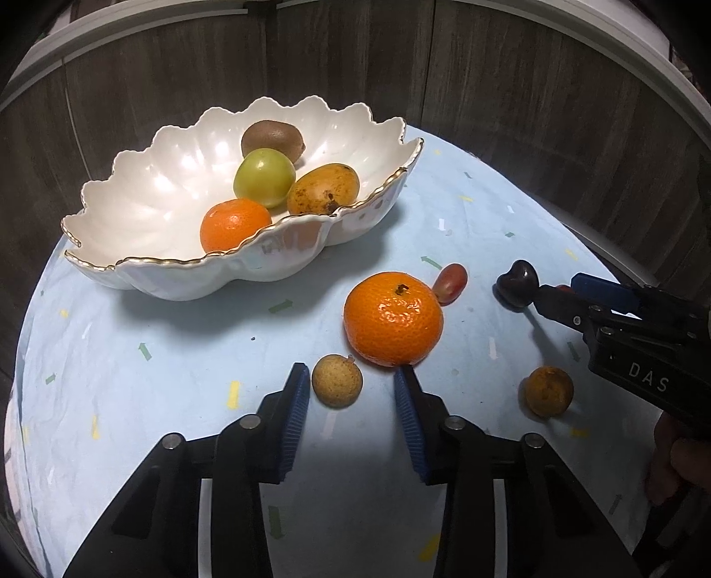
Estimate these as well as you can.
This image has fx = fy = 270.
> Does the small tan longan at (337,379) have a width larger than 5 centimetres?
no
> Point to the big tangerine, then give the depth in centimetres.
(393,318), 11 centimetres
> Where in the image do you see the dark plum, and how far from the camera (in centimetres)?
(516,284), 14 centimetres
> Point to the green fruit, then give the depth in centimetres.
(264,177), 17 centimetres
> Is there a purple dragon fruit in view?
no
